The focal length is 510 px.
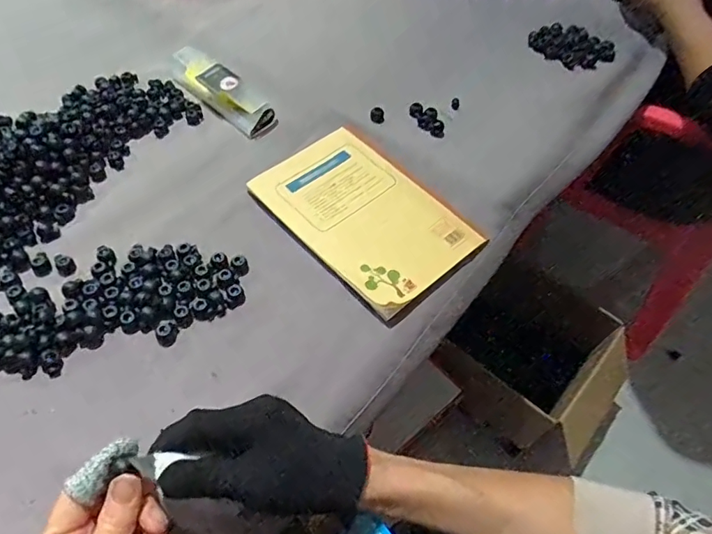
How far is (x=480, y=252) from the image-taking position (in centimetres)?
49.3

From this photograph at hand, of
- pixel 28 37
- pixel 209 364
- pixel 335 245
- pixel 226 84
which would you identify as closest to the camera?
pixel 209 364

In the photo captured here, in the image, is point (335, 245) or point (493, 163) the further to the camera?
point (493, 163)

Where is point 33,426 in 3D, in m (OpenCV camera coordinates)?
(-0.245, 0.121, 0.372)

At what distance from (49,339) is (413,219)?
342 millimetres

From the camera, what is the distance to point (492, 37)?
0.791m

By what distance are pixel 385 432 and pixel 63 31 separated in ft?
2.532

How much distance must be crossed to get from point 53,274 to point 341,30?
1.584ft

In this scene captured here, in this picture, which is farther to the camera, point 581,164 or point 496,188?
point 496,188

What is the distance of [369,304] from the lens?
0.449 m

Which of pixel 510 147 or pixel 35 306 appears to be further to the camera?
pixel 510 147

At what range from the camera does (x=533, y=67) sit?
0.741 meters

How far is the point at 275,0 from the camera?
0.708m

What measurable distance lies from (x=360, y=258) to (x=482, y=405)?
0.445m

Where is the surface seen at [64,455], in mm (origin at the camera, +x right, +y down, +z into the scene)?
(-216, 140, 366)

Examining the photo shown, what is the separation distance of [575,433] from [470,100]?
58.3 centimetres

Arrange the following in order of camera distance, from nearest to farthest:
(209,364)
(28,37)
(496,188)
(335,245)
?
(209,364)
(335,245)
(28,37)
(496,188)

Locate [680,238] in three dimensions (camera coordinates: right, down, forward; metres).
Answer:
(0.436, -0.039, 0.702)

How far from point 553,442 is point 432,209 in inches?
18.45

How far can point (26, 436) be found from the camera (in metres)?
0.368

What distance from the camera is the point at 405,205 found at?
513 mm

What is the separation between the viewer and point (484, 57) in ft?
2.728

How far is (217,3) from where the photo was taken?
2.310 ft
